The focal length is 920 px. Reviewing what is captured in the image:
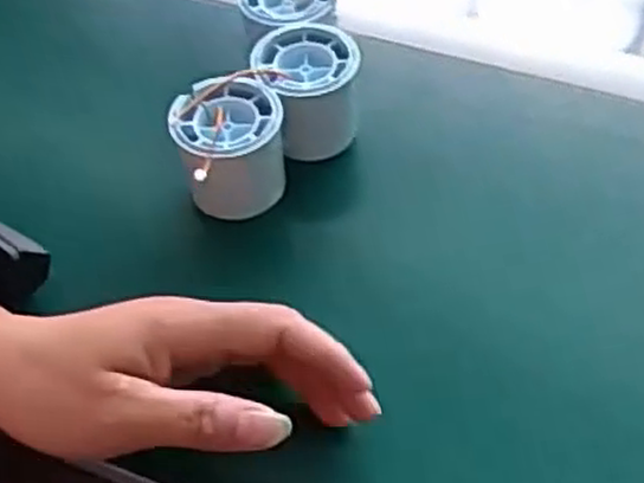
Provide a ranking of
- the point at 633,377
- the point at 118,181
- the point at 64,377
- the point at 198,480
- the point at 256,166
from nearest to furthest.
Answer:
the point at 64,377 → the point at 198,480 → the point at 256,166 → the point at 633,377 → the point at 118,181

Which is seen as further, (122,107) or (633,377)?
(122,107)

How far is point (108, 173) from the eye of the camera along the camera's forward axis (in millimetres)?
765

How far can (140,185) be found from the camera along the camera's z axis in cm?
76.5

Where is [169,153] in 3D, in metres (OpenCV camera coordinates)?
(-0.122, -0.071, 0.737)

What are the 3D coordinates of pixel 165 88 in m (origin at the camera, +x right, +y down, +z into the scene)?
(-0.117, -0.114, 0.685)

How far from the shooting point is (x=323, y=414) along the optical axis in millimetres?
389

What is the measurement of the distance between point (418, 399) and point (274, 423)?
32.0 centimetres

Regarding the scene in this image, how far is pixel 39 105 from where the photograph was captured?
74.2cm

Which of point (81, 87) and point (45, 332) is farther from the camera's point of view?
point (81, 87)

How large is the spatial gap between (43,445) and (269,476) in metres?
0.09

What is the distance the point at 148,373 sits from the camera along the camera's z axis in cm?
34.5

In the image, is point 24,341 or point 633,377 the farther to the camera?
point 633,377

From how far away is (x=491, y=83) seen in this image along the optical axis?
0.55 meters

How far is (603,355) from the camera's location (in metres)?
0.59

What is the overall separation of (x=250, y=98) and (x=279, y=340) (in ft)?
0.49

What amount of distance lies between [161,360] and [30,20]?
42.9 centimetres

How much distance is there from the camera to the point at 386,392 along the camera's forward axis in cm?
66.2

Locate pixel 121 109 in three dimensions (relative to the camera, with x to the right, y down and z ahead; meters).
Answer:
(-0.157, -0.103, 0.719)

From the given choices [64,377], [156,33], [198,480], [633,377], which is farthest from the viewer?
[156,33]

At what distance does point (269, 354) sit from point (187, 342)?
33mm

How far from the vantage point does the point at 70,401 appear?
0.34m
